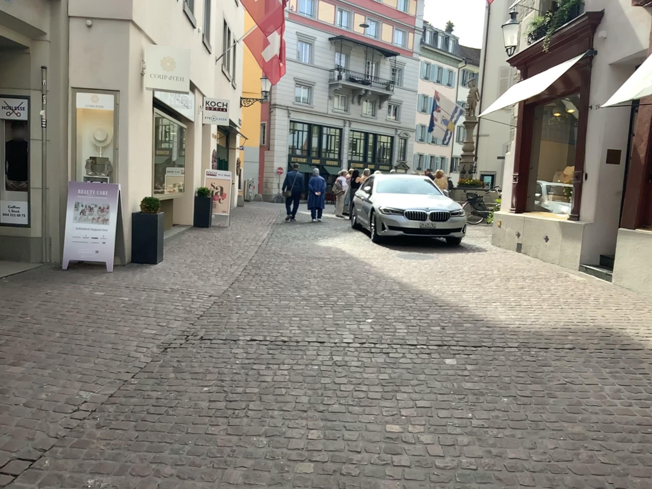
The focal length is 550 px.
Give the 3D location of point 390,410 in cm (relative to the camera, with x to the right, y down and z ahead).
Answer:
(40, 95, 314)

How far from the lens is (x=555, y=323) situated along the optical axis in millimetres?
4988

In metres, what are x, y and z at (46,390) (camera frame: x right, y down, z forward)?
(-1.69, 0.89, 3.37)

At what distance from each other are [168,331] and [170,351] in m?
0.52

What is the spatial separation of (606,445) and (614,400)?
0.64 m

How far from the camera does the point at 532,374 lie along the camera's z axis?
368 cm

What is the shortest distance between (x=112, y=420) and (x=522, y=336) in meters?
3.23

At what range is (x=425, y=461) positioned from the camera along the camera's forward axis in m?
2.60

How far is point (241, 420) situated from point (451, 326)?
2436mm

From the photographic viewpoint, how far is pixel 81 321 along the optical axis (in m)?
4.80

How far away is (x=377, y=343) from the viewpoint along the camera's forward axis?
4.34 meters

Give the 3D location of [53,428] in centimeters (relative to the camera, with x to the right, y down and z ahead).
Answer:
(-142, 97, 290)

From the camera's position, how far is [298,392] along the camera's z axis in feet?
11.1

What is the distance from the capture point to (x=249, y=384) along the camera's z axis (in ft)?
11.5

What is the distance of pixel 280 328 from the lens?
15.6ft

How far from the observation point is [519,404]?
3197mm

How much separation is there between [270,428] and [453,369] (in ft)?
4.82
